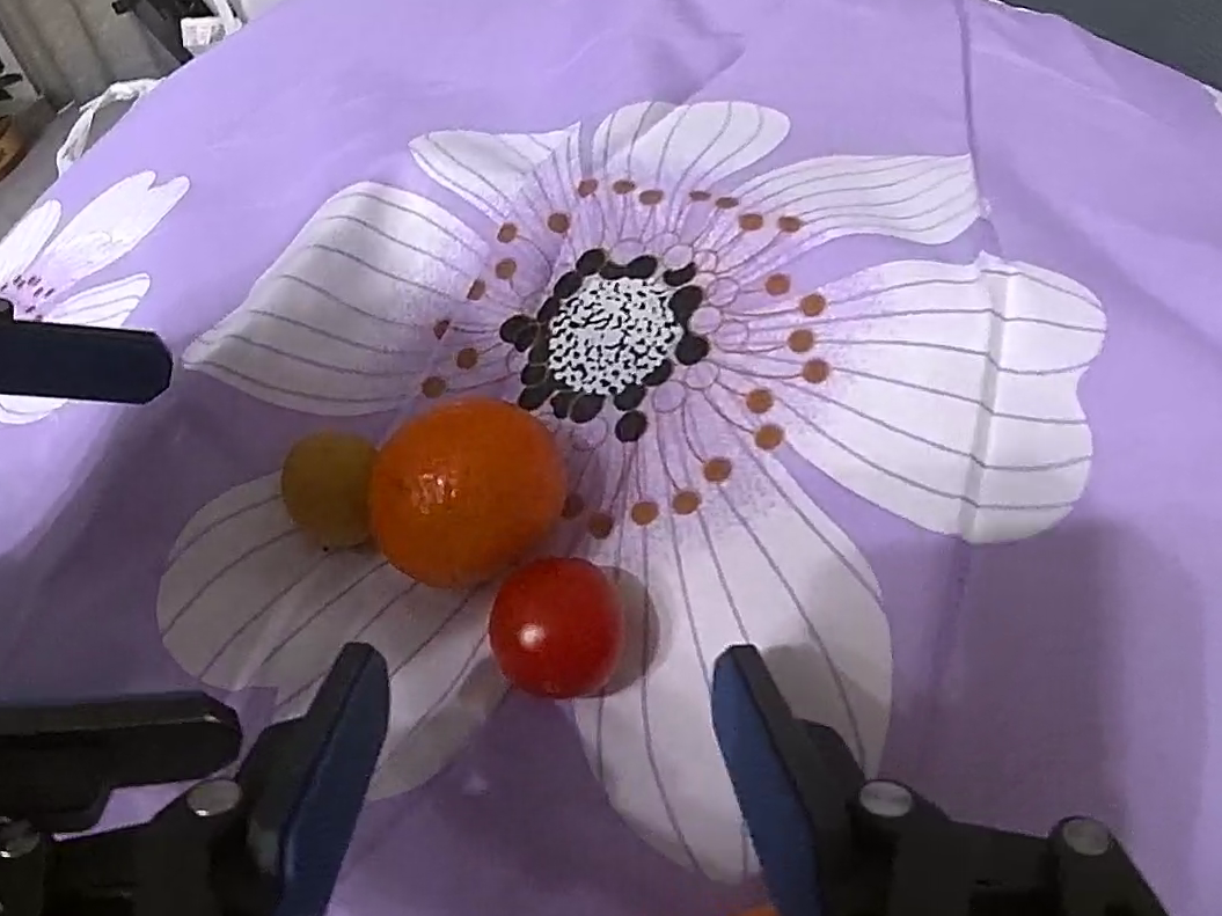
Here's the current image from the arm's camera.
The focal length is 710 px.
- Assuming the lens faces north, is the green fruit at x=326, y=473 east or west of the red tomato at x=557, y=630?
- west
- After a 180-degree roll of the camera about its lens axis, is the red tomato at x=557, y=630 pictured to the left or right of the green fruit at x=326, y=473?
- left
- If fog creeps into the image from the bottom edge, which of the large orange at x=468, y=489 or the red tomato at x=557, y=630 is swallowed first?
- the red tomato
